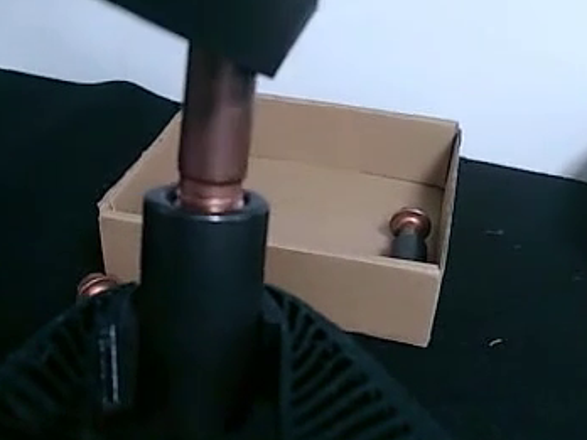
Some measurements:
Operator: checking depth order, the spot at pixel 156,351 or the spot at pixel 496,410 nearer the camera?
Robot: The spot at pixel 156,351
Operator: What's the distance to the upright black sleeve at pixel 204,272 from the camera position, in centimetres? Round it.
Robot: 11cm
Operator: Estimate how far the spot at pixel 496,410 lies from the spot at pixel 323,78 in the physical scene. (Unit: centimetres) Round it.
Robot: 25cm
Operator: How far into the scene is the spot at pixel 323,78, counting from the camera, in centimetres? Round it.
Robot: 49cm
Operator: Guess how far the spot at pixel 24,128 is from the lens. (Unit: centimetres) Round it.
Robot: 49cm
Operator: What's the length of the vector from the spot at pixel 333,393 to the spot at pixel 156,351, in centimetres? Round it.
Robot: 3cm
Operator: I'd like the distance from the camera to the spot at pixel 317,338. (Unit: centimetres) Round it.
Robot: 12cm
